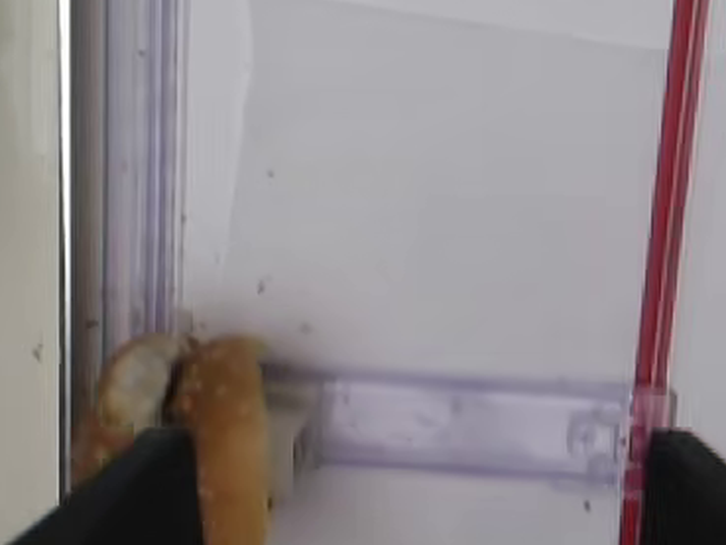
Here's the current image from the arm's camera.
**Question:** Is the gap between the camera and point (x=667, y=329) smaller than 500 mm?
**Answer:** Yes.

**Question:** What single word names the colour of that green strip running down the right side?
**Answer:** Red

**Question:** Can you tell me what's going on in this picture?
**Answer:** A golden-brown seeded bun sits at the lower left beside clear plastic on a white surface scattered with dark specks, with a red strip on the right and dark gripper fingers at the bottom corners.

**Question:** From the camera's point of view, is the bun halves at (x=223, y=469) more than 420 mm away?
**Answer:** No.

**Question:** How far apart, point to point, are the bun halves at (x=223, y=469) and point (x=569, y=180), in millimeters?
**Answer:** 141 mm.

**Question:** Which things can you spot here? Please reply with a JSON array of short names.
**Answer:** ["seeded bread bun", "clear plastic piece", "red strip", "white surface", "dark gripper fingers", "small dark crumbs or specks"]

